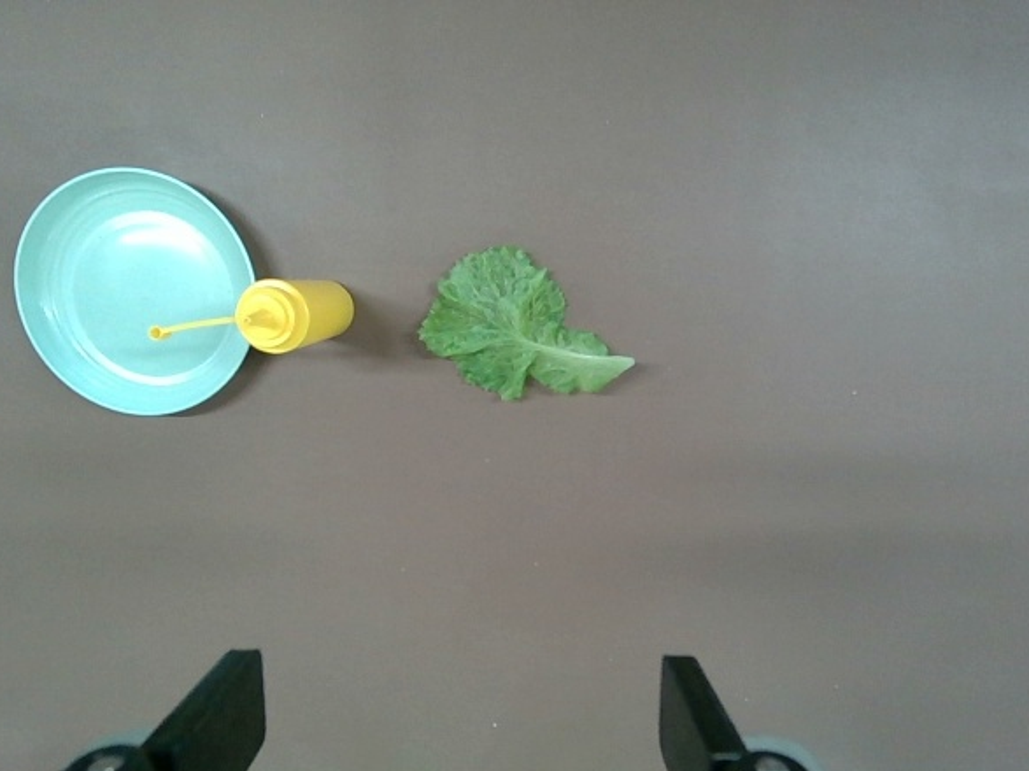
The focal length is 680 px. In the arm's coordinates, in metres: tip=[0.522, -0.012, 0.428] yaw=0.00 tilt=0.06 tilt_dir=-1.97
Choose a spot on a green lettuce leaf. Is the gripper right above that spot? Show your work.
Green lettuce leaf: pixel (495, 319)
Going straight down, the gripper lands at: (506, 407)
Offset right in the picture ≈ -0.008 m
Offset up in the picture ≈ 0.076 m
Picture right, in the arm's axes = (cos(yaw), sin(yaw)) = (cos(0.00), sin(0.00)) = (1.000, 0.000)
Picture up, in the arm's axes = (-sin(yaw), cos(yaw)) = (0.000, 1.000)
Move = offset right * picture right + offset up * picture up = -0.008 * (1.000, 0.000) + 0.076 * (0.000, 1.000) = (-0.008, 0.076) m
Goal = tip + move = (0.522, -0.012) + (-0.008, 0.076) = (0.514, 0.064) m
Length of the move = sqrt((-0.008)^2 + 0.076^2) = 0.076 m
Lined up (within 0.02 m)? 0.076 >= 0.02, so no
